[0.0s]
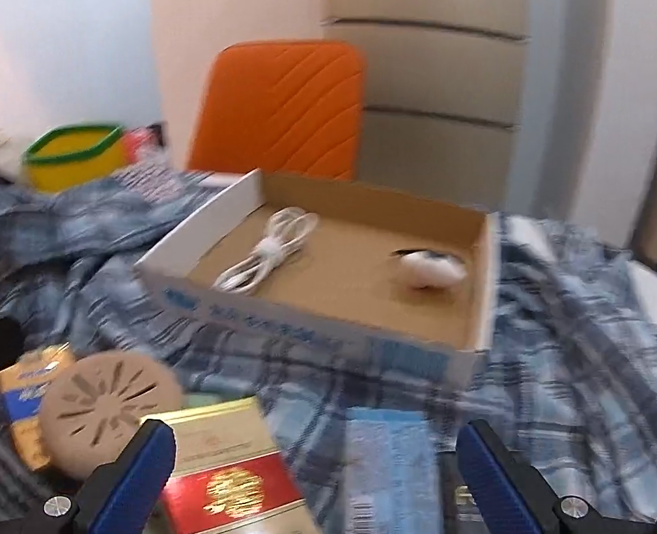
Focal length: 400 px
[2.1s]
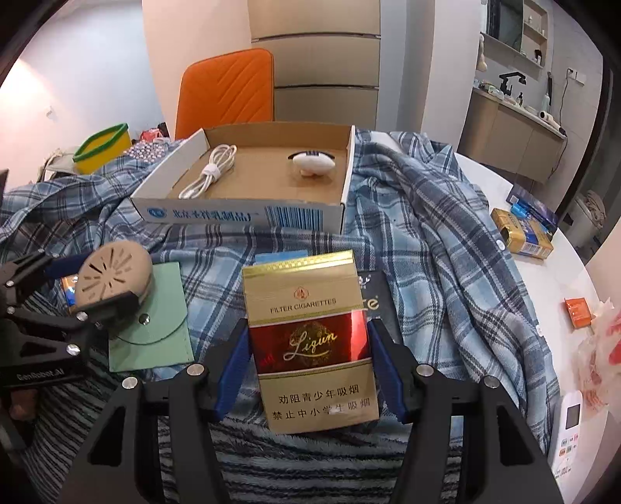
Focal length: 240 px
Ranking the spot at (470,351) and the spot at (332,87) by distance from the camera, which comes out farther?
spot at (332,87)
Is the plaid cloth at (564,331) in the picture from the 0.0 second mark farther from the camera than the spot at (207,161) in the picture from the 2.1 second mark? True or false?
false
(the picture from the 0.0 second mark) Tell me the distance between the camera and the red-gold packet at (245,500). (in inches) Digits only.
5.3
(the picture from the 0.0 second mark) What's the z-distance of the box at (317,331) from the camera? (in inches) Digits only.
9.1
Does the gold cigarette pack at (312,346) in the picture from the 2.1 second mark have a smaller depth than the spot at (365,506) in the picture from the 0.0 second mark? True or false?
true
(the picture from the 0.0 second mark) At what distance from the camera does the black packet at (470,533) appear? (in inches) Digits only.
5.3
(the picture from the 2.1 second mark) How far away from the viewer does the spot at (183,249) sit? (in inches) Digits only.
7.6
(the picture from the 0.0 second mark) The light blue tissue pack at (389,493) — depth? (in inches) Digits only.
5.9
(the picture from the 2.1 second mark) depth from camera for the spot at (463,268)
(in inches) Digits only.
6.5
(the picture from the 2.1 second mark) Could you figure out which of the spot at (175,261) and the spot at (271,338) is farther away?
spot at (175,261)
